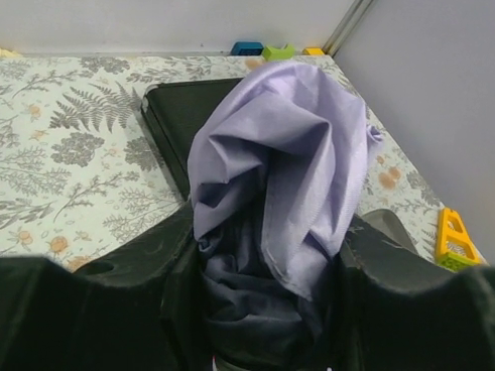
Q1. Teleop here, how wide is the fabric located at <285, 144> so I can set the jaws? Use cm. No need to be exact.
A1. 3 centimetres.

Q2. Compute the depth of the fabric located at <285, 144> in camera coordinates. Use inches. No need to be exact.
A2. 4 inches.

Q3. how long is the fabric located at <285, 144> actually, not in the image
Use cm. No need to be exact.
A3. 6 centimetres.

